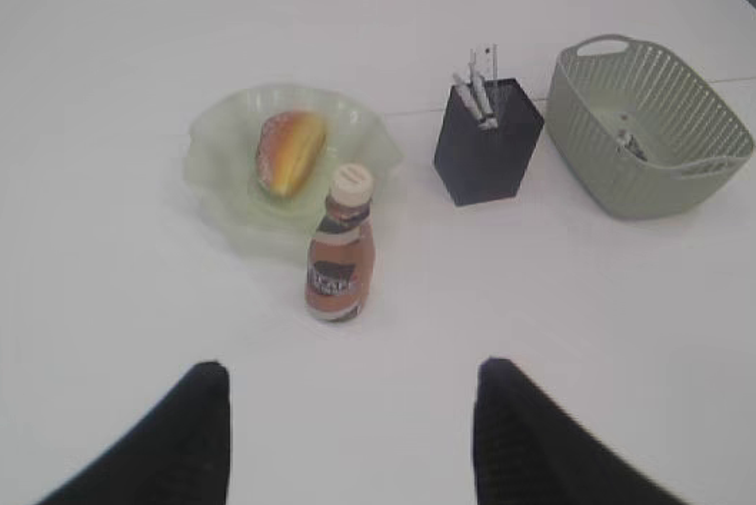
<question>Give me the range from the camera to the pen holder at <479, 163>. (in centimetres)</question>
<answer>Somewhere near 70.3 centimetres.</answer>
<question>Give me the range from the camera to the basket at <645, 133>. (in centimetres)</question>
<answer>Somewhere near 84.6 centimetres.</answer>
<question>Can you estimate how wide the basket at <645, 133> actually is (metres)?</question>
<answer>Around 0.222 metres, I'd say.</answer>
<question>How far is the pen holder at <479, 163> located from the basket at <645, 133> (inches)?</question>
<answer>Around 10.7 inches.</answer>
